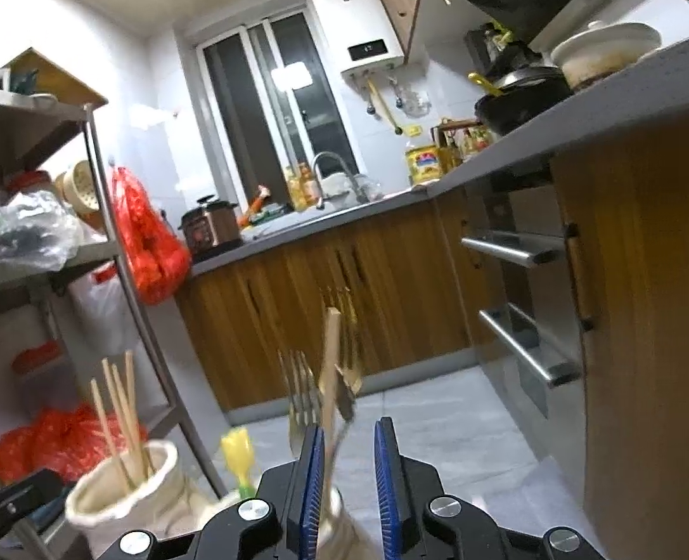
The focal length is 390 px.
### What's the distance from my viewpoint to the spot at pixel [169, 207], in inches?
Approximately 73.3 inches

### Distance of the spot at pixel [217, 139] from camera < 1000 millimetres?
No

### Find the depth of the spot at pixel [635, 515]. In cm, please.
Approximately 34.9 centimetres

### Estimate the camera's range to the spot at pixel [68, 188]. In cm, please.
Approximately 107.3 centimetres

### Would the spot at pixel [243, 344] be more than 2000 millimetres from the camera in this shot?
No

